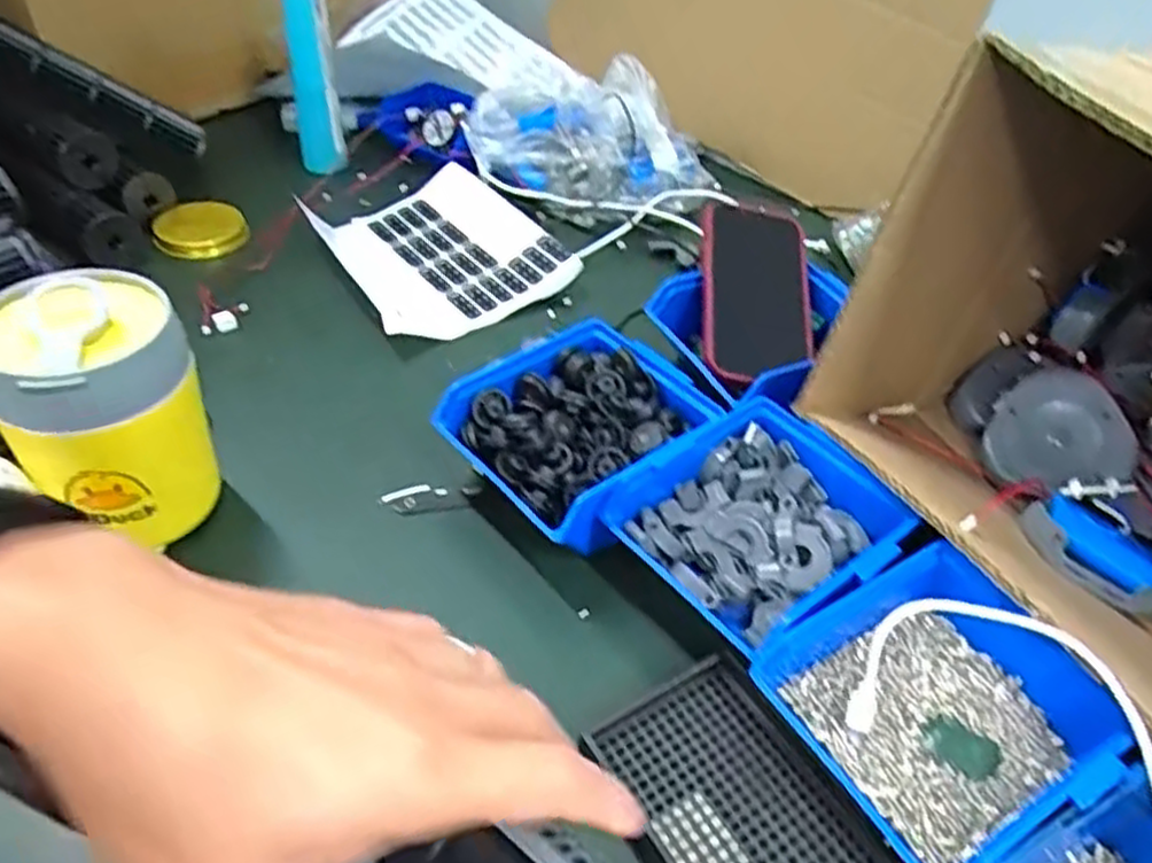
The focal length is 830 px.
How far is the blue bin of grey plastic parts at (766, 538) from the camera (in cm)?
45.0
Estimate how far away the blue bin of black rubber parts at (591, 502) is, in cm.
50.2
